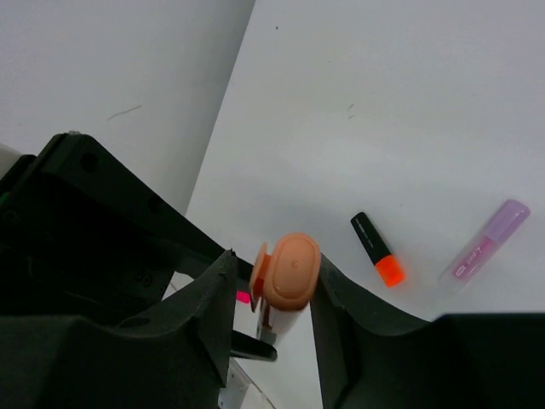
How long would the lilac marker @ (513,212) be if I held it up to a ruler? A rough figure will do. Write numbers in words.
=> one hundred sixteen millimetres
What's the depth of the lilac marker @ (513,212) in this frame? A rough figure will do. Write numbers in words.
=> three hundred forty-one millimetres
